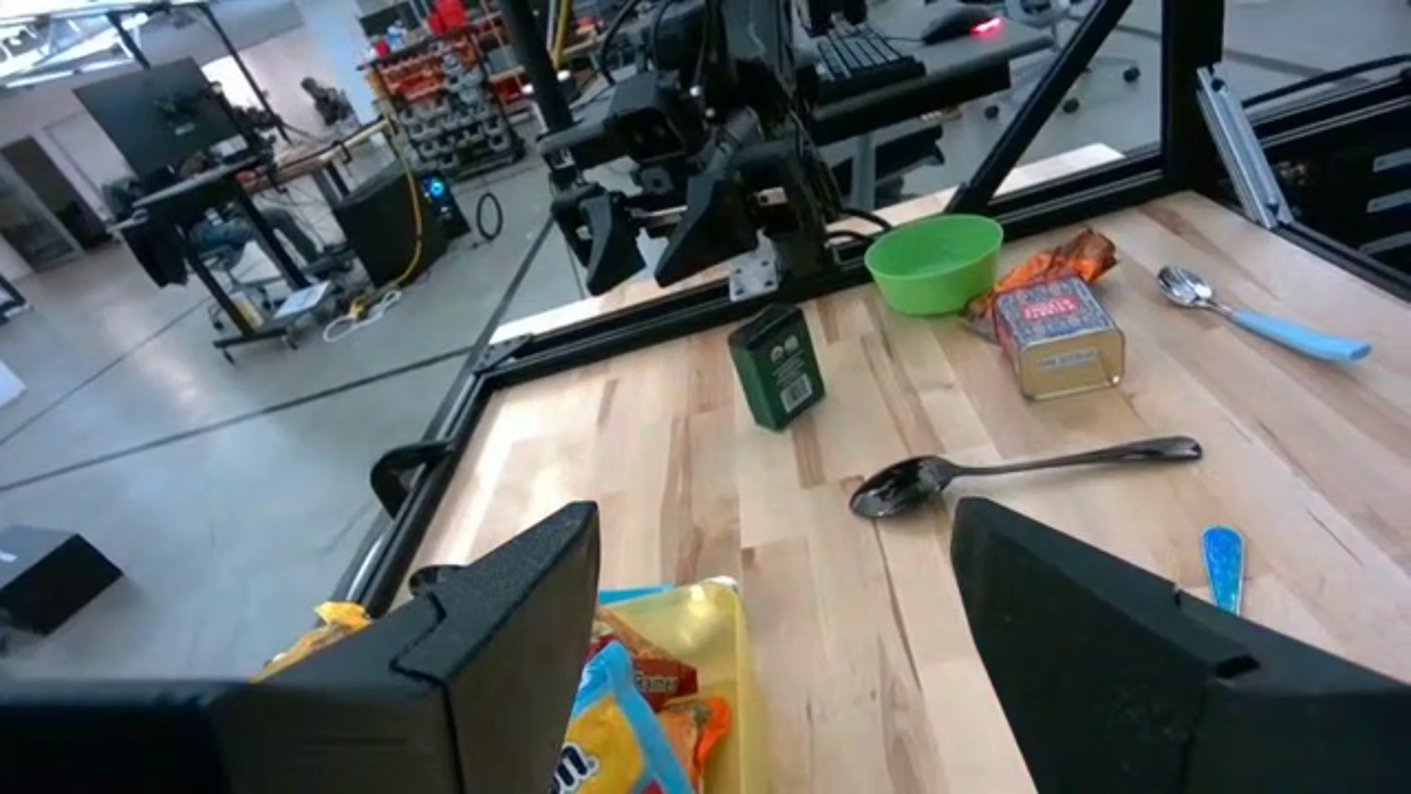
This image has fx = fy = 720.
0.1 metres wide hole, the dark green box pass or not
Yes.
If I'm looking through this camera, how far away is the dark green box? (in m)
About 0.54 metres.
